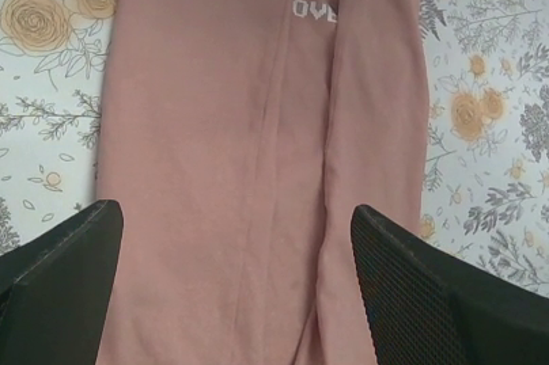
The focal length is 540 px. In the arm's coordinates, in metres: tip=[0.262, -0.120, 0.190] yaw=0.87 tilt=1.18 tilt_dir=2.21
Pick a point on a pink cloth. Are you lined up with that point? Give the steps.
Pink cloth: at (261, 117)
Going straight down, the gripper lands at: (79, 246)
Error right in the image ≈ 0.116 m
Error up in the image ≈ 0.092 m
Image right, in the arm's axes = (cos(yaw), sin(yaw)) = (cos(0.87), sin(0.87)) = (0.645, 0.764)
Image up, in the arm's axes = (-sin(yaw), cos(yaw)) = (-0.764, 0.645)
Move = error right × image right + error up × image up = 0.116 × (0.645, 0.764) + 0.092 × (-0.764, 0.645) = (0.005, 0.148) m
Target = tip + move = (0.262, -0.120) + (0.005, 0.148) = (0.267, 0.028) m
Distance to move = √(0.005² + 0.148²) = 0.148 m
Lined up (within 0.02 m)? 0.148 ≥ 0.02, so no
